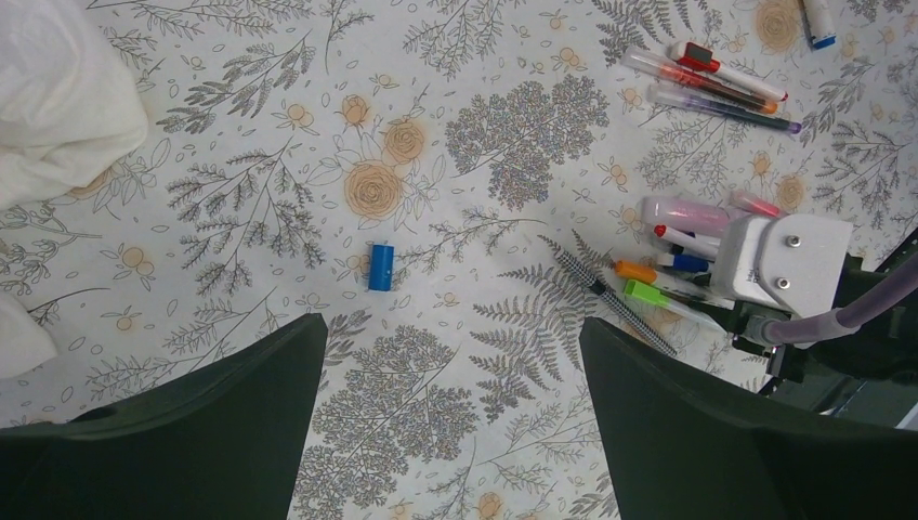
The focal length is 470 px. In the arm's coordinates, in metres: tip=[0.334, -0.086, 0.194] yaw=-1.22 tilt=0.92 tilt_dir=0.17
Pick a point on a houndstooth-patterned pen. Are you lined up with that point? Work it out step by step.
Houndstooth-patterned pen: pixel (568, 260)
Going straight down, the gripper lands at: (400, 297)
Gap right in the image ≈ 0.124 m
Gap up in the image ≈ 0.026 m
Image right, in the arm's axes = (cos(yaw), sin(yaw)) = (cos(-1.22), sin(-1.22)) = (0.344, -0.939)
Image up, in the arm's axes = (-sin(yaw), cos(yaw)) = (0.939, 0.344)
Move = gap right × image right + gap up × image up = 0.124 × (0.344, -0.939) + 0.026 × (0.939, 0.344) = (0.067, -0.107) m
Target = tip + move = (0.334, -0.086) + (0.067, -0.107) = (0.401, -0.193) m
Length of the move = √(0.067² + (-0.107)²) = 0.126 m
Lined up (within 0.02 m)? 0.126 ≥ 0.02, so no
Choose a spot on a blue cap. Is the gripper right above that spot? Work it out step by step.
Blue cap: pixel (383, 251)
Going straight down, the gripper lands at: (400, 297)
Gap right in the image ≈ -0.013 m
Gap up in the image ≈ 0.031 m
Image right, in the arm's axes = (cos(yaw), sin(yaw)) = (cos(-1.22), sin(-1.22)) = (0.344, -0.939)
Image up, in the arm's axes = (-sin(yaw), cos(yaw)) = (0.939, 0.344)
Move = gap right × image right + gap up × image up = -0.013 × (0.344, -0.939) + 0.031 × (0.939, 0.344) = (0.025, 0.023) m
Target = tip + move = (0.334, -0.086) + (0.025, 0.023) = (0.359, -0.063) m
Length of the move = √(0.025² + 0.023²) = 0.034 m
Lined up (within 0.02 m)? 0.034 ≥ 0.02, so no
